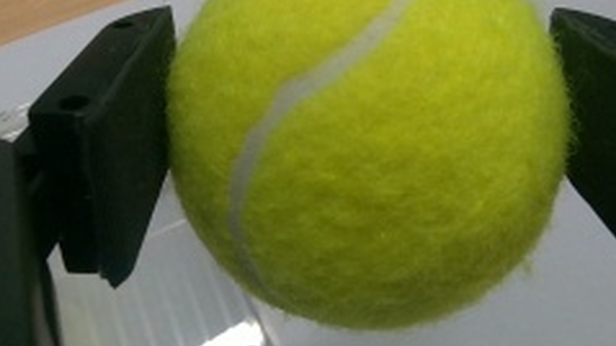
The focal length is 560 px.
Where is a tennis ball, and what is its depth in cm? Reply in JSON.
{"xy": [367, 99], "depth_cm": 7.6}
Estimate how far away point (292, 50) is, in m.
0.08
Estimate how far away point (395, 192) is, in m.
0.08
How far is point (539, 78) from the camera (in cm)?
8.6
